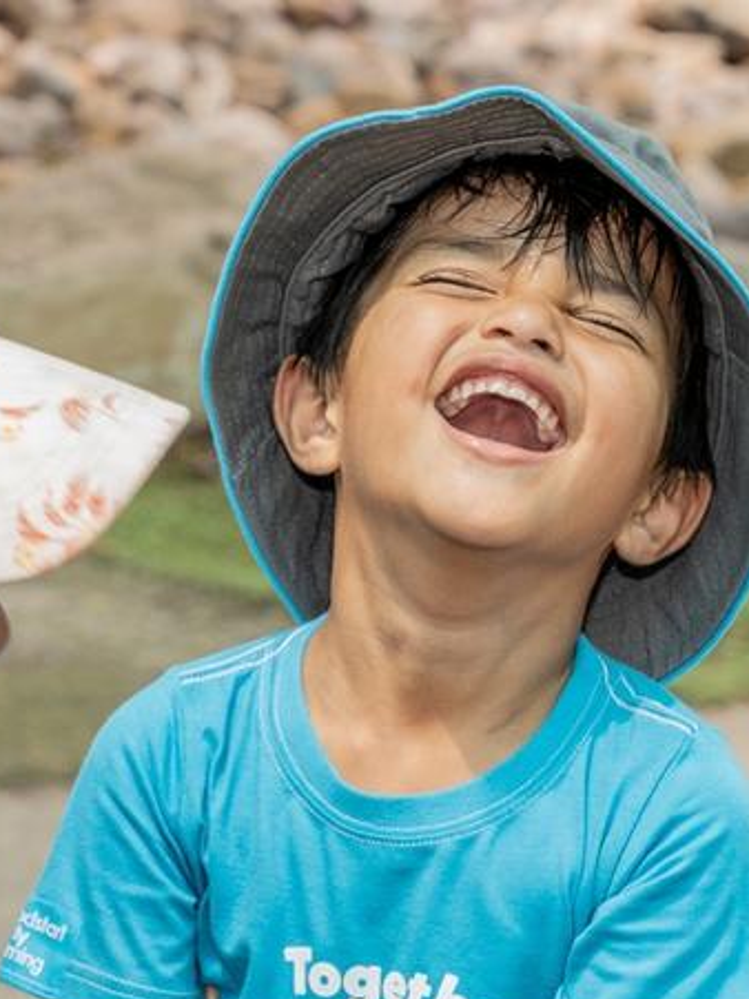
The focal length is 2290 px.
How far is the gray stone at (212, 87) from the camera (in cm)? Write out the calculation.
Opposite edges: (202, 46), (202, 119)
True span ≈ 26.4 cm
Span in pixels = 119 - 46 = 73 px
Depth = focal length · true span / span in pixels = 2290 · 26.4 / 73 = 828.2 cm
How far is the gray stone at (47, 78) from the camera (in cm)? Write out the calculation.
Opposite edges: (13, 54), (86, 91)
True span ≈ 28.8 cm
Span in pixels = √((86 - 13)² + (91 - 54)²) = 82 px
Depth = focal length · true span / span in pixels = 2290 · 28.8 / 82 = 804.3 cm
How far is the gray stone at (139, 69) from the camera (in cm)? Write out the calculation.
Opposite edges: (86, 56), (192, 75)
True span ≈ 39.0 cm
Span in pixels = √((192 - 86)² + (75 - 56)²) = 108 px
Depth = focal length · true span / span in pixels = 2290 · 39.0 / 108 = 826.9 cm
